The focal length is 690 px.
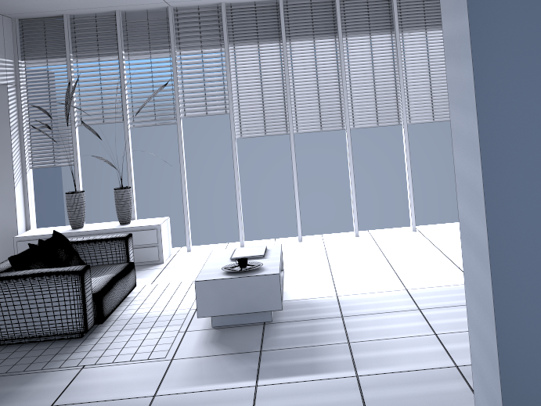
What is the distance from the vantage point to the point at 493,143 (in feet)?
7.87

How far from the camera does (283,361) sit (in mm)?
4704

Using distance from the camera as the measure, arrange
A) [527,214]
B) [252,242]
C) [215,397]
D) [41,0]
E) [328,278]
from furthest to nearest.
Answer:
[252,242] > [41,0] > [328,278] > [215,397] > [527,214]

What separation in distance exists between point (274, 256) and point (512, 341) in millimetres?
3689

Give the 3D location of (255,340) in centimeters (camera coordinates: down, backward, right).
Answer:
(97, -517, -10)

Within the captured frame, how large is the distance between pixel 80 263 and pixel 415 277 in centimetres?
312

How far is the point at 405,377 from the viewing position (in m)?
4.21

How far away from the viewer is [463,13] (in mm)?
2042

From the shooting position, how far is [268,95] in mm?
8654

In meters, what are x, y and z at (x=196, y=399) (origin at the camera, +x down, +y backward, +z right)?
(1.12, -4.25, -0.42)

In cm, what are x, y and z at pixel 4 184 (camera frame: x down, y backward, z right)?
(-24, -849, -315)

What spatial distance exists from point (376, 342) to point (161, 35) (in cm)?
543

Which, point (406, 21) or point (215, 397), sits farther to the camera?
point (406, 21)

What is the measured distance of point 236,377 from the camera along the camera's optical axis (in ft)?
14.8

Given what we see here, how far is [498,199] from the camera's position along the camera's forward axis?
2426 mm

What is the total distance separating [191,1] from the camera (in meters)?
8.17

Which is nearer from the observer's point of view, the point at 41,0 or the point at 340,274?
the point at 340,274

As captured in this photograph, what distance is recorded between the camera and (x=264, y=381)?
440 centimetres

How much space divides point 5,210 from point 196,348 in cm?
438

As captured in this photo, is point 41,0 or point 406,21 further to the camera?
point 406,21

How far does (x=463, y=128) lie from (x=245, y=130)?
6.58 m

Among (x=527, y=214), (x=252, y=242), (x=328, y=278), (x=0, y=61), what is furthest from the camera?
(x=252, y=242)

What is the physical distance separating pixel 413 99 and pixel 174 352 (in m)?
4.87
